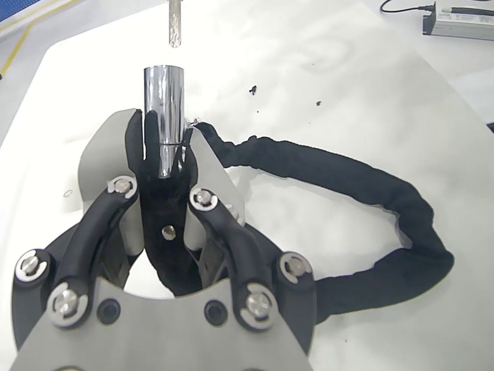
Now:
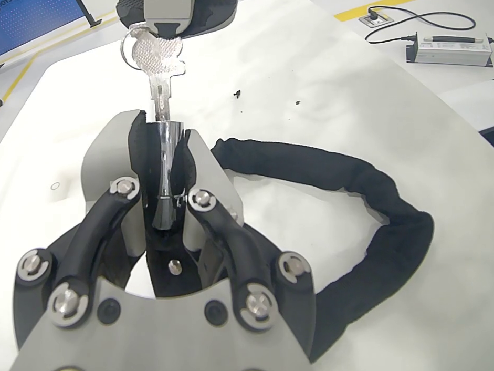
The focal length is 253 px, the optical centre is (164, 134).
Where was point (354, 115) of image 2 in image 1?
[377, 121]
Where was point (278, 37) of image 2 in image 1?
[296, 21]
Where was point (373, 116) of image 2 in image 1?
[397, 123]
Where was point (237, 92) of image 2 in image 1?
[252, 88]
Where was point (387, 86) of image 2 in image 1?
[413, 88]
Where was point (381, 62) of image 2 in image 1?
[408, 59]
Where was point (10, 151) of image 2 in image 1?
[17, 146]
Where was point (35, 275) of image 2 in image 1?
on the gripper
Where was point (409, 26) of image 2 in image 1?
out of view
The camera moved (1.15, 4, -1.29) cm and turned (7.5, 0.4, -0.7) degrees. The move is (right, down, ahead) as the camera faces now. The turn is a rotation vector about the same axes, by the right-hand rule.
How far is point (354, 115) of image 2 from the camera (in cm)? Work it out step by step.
In image 1: (377, 121)
Lens distortion: too large to triangulate
Depth by eye ≈ 24.9 cm
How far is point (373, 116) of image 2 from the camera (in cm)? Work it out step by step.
In image 1: (397, 123)
Lens distortion: too large to triangulate
Depth by eye ≈ 24.0 cm
